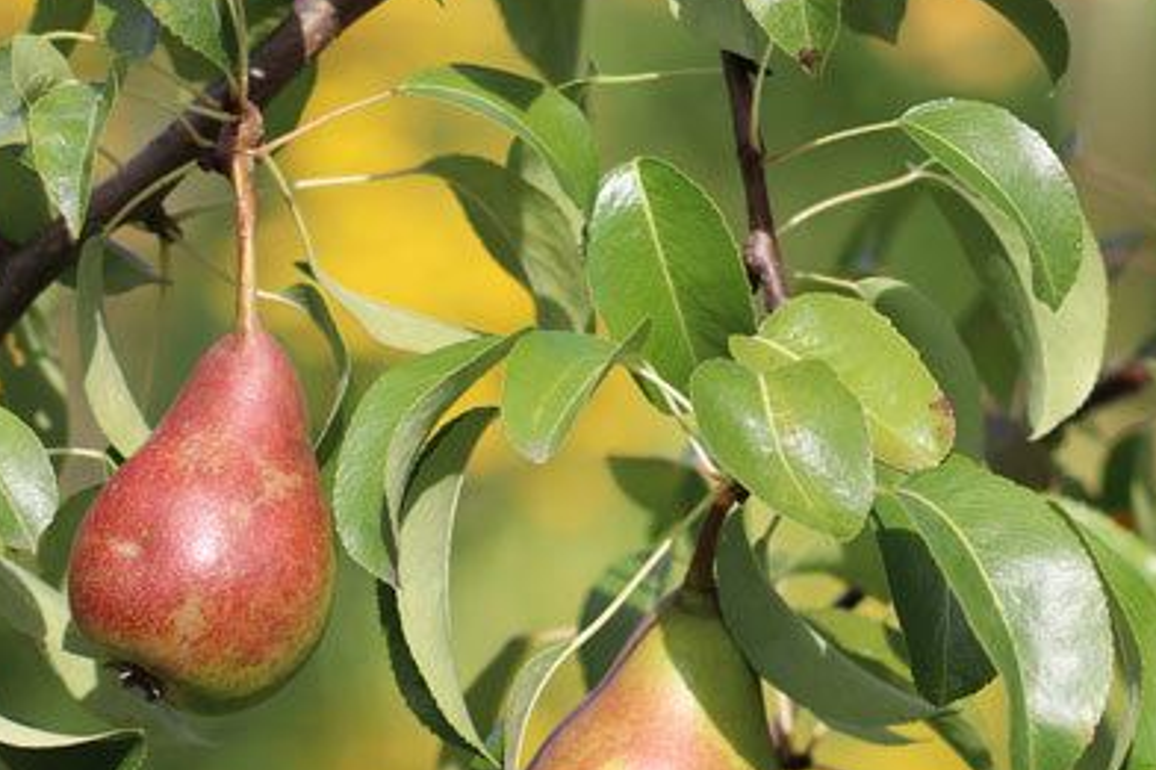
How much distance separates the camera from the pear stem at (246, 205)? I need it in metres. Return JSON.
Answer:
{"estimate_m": 0.935}
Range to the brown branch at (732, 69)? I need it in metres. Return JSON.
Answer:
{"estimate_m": 1.020}
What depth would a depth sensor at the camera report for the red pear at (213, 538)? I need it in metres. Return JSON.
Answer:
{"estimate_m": 0.928}
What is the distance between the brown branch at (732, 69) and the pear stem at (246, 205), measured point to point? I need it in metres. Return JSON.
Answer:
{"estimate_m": 0.135}
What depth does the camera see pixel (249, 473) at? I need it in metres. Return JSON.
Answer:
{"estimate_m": 0.941}
